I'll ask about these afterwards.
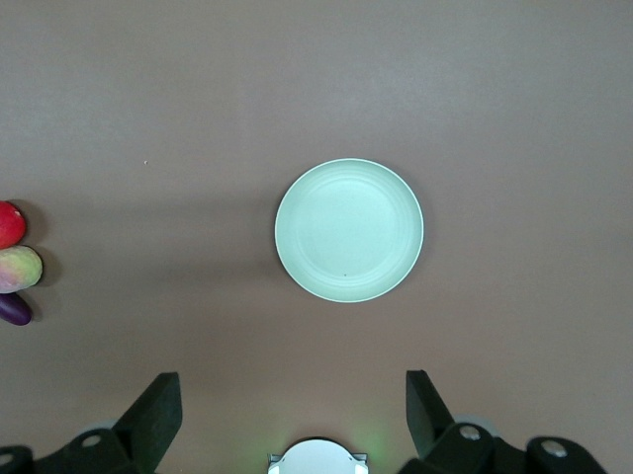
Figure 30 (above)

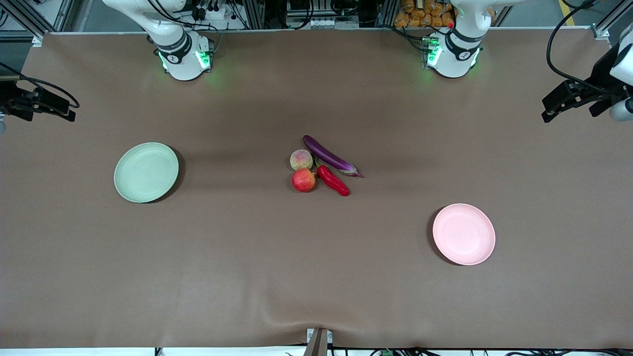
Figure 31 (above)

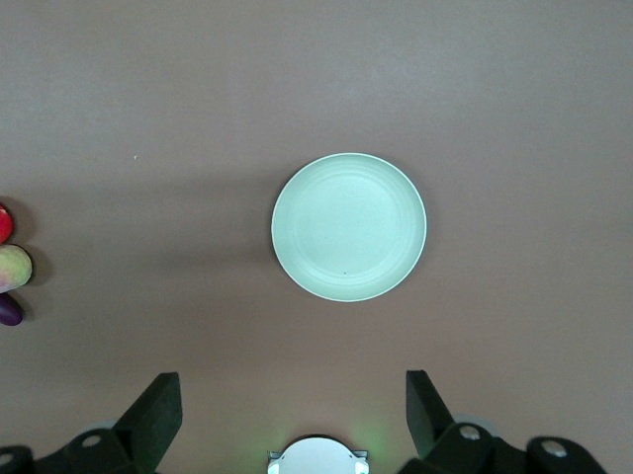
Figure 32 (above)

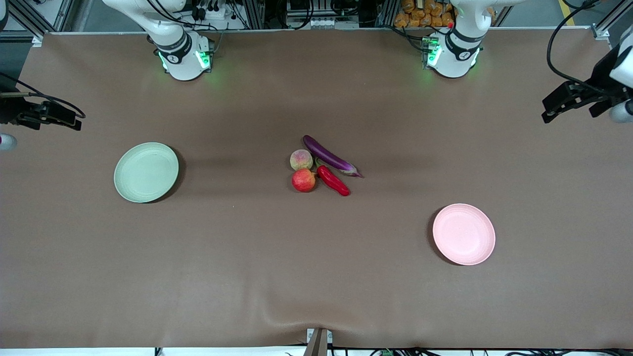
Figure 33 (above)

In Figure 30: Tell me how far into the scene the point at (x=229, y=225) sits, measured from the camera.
606 mm.
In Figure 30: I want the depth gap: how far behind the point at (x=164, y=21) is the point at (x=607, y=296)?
89 mm.
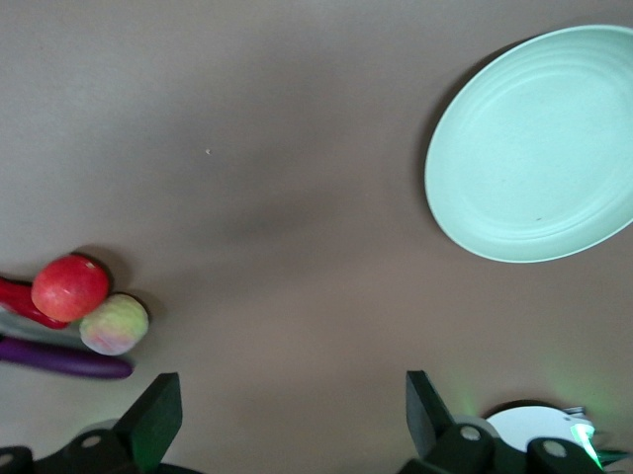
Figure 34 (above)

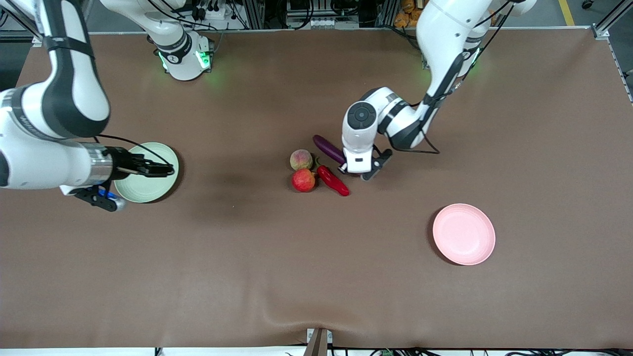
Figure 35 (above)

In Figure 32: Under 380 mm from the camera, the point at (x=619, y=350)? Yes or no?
No.
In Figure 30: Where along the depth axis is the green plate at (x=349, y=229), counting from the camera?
599 mm.
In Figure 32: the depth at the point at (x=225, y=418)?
690 mm.
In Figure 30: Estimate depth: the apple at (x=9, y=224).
566 mm.
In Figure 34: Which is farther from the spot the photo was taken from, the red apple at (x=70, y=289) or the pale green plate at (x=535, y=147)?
The red apple.
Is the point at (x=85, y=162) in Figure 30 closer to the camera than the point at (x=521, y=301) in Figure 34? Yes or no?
No.
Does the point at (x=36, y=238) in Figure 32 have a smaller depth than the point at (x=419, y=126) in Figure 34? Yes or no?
No.
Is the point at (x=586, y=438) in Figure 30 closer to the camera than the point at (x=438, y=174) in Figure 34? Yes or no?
No.
